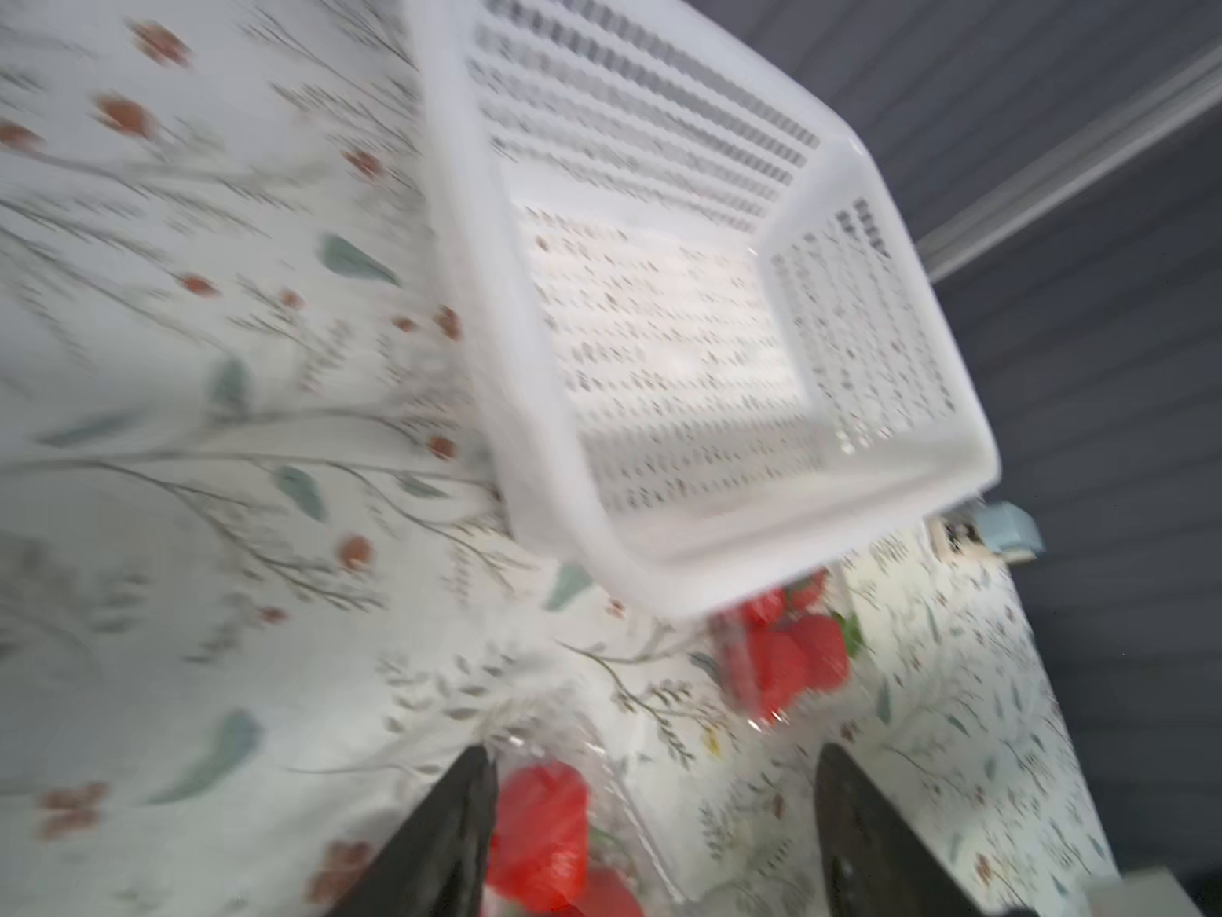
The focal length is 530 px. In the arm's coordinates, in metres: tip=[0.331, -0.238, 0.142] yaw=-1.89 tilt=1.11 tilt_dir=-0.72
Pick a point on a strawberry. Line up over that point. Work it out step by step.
Strawberry: at (816, 633)
Going straight down, the gripper lands at: (426, 775)
Error right in the image: about 0.179 m
Error up in the image: about 0.062 m
Image right, in the arm's axes = (cos(yaw), sin(yaw)) = (cos(-1.89), sin(-1.89)) = (-0.314, -0.949)
Image up, in the arm's axes = (-sin(yaw), cos(yaw)) = (0.949, -0.314)
Move = error right * image right + error up * image up = 0.179 * (-0.314, -0.949) + 0.062 * (0.949, -0.314) = (0.003, -0.189) m
Goal = tip + move = (0.331, -0.238) + (0.003, -0.189) = (0.334, -0.427) m
Length of the move = sqrt(0.003^2 + (-0.189)^2) = 0.189 m
Lined up before moving (within 0.02 m)? 0.189 >= 0.02, so no
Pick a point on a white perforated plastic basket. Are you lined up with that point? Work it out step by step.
White perforated plastic basket: at (726, 397)
Going straight down, the gripper lands at: (426, 775)
Error right in the image: about 0.155 m
Error up in the image: about 0.211 m
Image right, in the arm's axes = (cos(yaw), sin(yaw)) = (cos(-1.89), sin(-1.89)) = (-0.314, -0.949)
Image up, in the arm's axes = (-sin(yaw), cos(yaw)) = (0.949, -0.314)
Move = error right * image right + error up * image up = 0.155 * (-0.314, -0.949) + 0.211 * (0.949, -0.314) = (0.152, -0.213) m
Goal = tip + move = (0.331, -0.238) + (0.152, -0.213) = (0.483, -0.451) m
Length of the move = sqrt(0.152^2 + (-0.213)^2) = 0.262 m
Lined up (within 0.02 m)? 0.262 >= 0.02, so no
